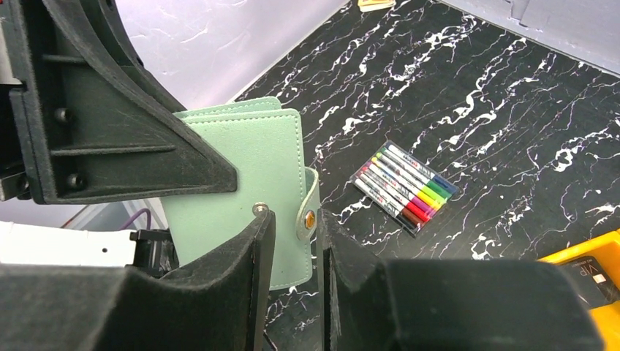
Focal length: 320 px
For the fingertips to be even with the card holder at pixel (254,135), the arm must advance 4 centimetres.
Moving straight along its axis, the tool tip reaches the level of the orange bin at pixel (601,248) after 9 centimetres.
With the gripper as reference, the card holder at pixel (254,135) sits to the left.
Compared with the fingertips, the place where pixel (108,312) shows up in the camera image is lower.
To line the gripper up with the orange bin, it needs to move 35 centimetres to the right.
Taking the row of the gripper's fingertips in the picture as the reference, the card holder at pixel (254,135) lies above it.
